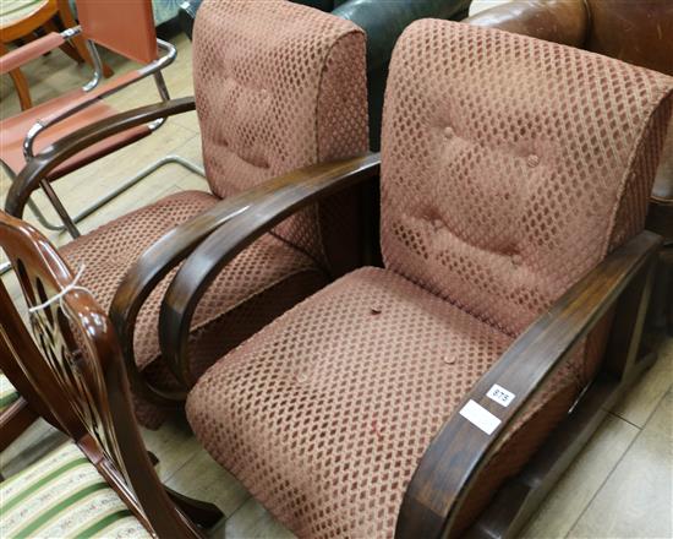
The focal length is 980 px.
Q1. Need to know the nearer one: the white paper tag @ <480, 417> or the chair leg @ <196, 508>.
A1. It's the white paper tag.

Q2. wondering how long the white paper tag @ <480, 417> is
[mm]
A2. I'd guess 53 millimeters.

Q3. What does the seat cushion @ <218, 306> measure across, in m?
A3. I'd say 0.502 meters.

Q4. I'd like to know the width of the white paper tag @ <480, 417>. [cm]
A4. Approximately 2.7 centimeters.

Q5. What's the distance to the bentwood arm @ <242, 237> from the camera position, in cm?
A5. It's 162.1 centimeters away.

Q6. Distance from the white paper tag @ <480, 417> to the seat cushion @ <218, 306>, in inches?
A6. Estimated: 24.9 inches.

